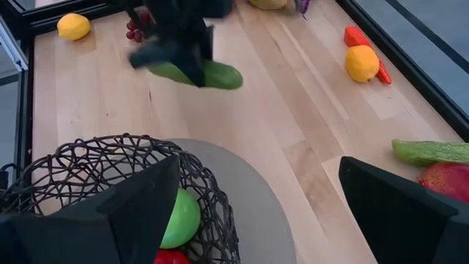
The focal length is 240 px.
**In this photo, is the gripper on the left or the right side of the cucumber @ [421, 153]?**
left

**To line up with the red fruit @ [443, 178], should the gripper sidestep left or right?**
right

